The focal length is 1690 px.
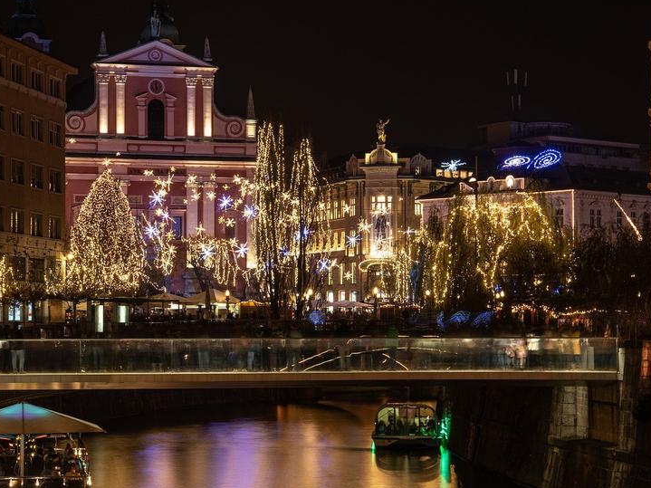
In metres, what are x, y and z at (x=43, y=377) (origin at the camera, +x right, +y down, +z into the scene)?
(-8.58, 4.06, 51.31)

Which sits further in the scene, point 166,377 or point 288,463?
point 288,463

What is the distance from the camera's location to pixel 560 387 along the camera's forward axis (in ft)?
189

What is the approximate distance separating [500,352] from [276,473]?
17827 mm

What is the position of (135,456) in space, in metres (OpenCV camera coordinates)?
(-8.35, 9.34, 74.14)

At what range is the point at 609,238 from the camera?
7635 centimetres

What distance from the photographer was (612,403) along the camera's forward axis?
53775mm

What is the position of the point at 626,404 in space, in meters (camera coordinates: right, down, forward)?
(9.29, 4.95, 52.75)

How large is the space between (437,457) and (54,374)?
2754cm

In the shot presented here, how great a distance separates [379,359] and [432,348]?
1.68 metres

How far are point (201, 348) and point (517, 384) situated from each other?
10287 mm

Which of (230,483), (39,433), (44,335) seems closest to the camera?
(39,433)

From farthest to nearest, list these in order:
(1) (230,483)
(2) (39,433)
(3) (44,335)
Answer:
(3) (44,335) > (1) (230,483) > (2) (39,433)

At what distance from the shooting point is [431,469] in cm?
7011

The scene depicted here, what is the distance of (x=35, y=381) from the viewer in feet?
168

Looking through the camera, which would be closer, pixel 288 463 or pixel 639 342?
pixel 639 342

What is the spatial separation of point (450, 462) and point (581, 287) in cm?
938

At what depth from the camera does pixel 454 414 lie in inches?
3035

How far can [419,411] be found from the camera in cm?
7810

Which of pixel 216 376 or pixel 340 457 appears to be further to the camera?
pixel 340 457

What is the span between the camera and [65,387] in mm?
51653

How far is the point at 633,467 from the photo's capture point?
51.6 metres

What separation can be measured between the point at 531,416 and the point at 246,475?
12534mm
